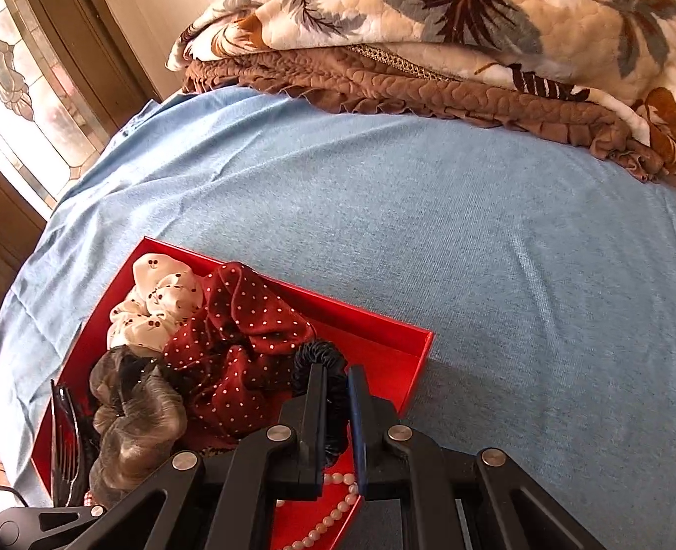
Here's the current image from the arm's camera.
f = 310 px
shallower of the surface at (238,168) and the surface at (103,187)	the surface at (238,168)
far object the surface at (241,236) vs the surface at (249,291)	the surface at (241,236)
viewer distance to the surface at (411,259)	7.5in
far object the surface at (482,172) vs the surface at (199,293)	the surface at (482,172)
